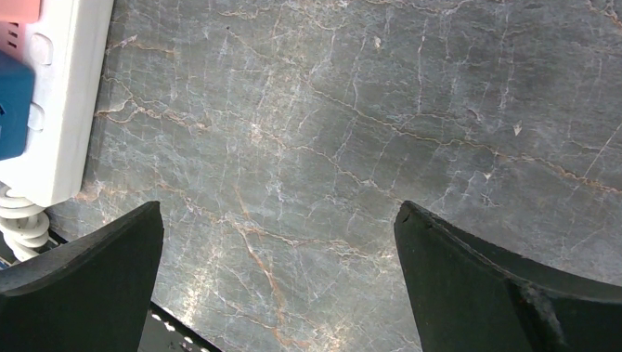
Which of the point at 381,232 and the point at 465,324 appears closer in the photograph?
the point at 465,324

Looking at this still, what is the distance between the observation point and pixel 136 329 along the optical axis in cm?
11.9

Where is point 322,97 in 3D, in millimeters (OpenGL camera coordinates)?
(6, 40, -203)

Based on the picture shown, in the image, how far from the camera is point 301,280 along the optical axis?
0.240 meters

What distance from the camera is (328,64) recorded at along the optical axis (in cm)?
19.8

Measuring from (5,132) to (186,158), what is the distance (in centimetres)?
10.4

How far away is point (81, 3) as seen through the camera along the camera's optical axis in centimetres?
20.1

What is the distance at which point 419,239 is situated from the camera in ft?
0.413

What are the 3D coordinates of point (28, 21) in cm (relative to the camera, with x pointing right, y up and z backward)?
(-15.1, 8.2, -20.1)

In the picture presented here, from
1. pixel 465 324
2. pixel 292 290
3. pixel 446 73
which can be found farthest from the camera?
pixel 292 290

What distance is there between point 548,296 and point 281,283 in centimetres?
19.1

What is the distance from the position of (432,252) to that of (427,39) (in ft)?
0.351

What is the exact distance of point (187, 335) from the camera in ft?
0.931

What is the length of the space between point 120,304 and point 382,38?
0.502ft

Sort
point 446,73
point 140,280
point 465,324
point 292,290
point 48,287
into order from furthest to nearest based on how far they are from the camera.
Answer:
point 292,290, point 446,73, point 140,280, point 465,324, point 48,287

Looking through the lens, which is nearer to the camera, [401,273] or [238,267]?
[401,273]

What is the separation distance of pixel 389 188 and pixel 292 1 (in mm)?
104

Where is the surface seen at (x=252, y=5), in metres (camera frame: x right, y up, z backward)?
(-0.030, 0.087, -0.200)

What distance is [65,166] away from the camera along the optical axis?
0.246 meters

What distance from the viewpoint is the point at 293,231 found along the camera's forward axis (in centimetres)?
23.1

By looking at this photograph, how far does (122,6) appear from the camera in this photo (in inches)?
8.77

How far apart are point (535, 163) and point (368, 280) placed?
0.101 meters
